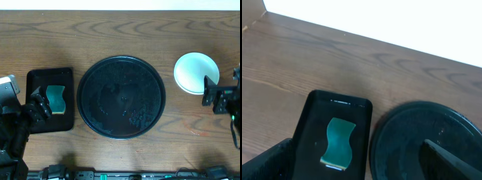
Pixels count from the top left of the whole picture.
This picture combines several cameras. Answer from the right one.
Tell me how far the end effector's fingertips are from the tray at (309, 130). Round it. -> 39 cm
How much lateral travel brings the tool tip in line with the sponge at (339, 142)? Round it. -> left 5 cm
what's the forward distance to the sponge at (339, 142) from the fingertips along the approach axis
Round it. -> 24 cm
